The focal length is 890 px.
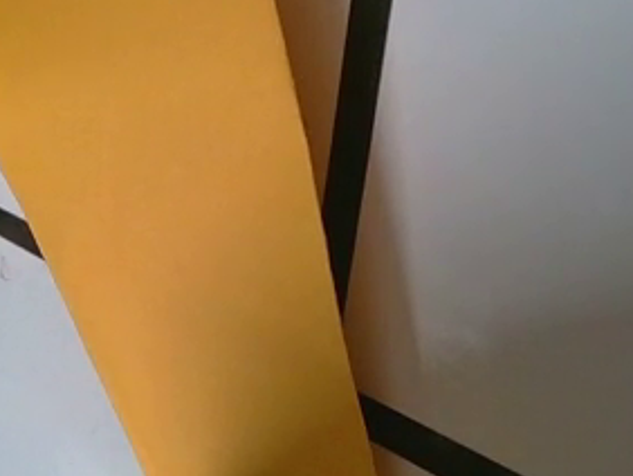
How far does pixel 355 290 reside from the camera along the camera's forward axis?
79 millimetres

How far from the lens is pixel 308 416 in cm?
8.1

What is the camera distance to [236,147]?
7.8cm

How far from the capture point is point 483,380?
0.07 metres

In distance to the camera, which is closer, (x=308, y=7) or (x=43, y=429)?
(x=308, y=7)

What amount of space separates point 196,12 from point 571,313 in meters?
0.04

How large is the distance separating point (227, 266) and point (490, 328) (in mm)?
25

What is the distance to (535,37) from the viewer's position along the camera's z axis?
65mm

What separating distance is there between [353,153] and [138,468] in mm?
51

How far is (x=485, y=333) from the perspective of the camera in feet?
0.23

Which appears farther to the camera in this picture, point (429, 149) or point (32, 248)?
point (32, 248)

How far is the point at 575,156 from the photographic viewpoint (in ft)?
0.21

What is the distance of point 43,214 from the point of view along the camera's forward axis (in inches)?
3.72

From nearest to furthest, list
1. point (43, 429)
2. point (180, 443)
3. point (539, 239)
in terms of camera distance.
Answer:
point (539, 239) → point (180, 443) → point (43, 429)

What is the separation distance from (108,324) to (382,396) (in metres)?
0.03

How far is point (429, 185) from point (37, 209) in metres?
0.05

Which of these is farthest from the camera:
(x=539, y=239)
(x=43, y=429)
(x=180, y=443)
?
(x=43, y=429)

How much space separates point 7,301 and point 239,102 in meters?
0.06

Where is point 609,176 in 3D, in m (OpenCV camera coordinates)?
(0.020, -0.004, 0.063)

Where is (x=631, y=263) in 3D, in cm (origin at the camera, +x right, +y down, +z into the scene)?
(2.1, 0.2, 6.3)

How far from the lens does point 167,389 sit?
90 mm

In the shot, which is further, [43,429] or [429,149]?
[43,429]

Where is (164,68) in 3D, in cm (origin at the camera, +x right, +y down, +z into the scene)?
(-1.4, -1.5, 7.9)
